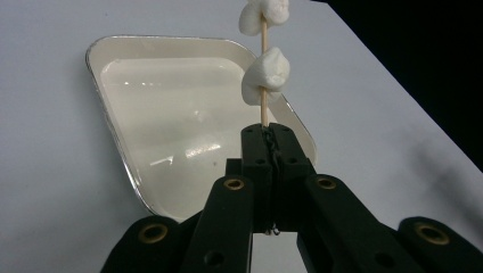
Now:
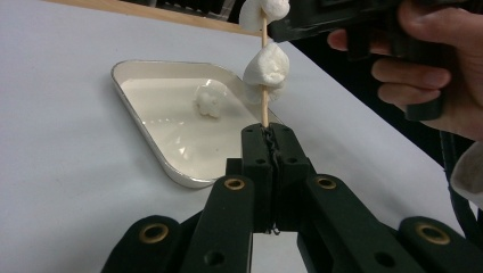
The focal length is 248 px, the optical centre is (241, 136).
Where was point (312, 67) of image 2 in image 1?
[350, 40]
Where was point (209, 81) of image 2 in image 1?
[218, 60]
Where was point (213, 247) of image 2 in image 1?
on the gripper
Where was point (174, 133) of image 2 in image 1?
[163, 138]
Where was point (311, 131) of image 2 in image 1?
[337, 131]
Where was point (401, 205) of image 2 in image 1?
hidden
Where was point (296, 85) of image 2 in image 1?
[327, 66]
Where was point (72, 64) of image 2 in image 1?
[42, 35]
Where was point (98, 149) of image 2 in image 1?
[58, 164]
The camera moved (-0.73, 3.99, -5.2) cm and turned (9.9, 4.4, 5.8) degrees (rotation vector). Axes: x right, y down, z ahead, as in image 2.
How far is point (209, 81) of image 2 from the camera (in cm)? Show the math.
In image 1: (218, 60)
Lens distortion: small
With the camera's turn undone = (218, 60) rotated by (-9.9, -4.4, -5.8) degrees = (195, 108)
Shift in y = 108 − 81 = 27 px
Pixels from centre = 108 − 136 = -28 px
Depth = (focal length × move down − pixels from centre × move ahead) / shift = (248 × 3.99 − (-28) × (-5.2)) / 27 = (989.52 − 145.6) / 27 = 843.92 / 27 = 31.3 cm
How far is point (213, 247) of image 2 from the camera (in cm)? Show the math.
In image 1: it moves with the camera, so can't triangulate
Depth by eye ≈ 5.0 cm
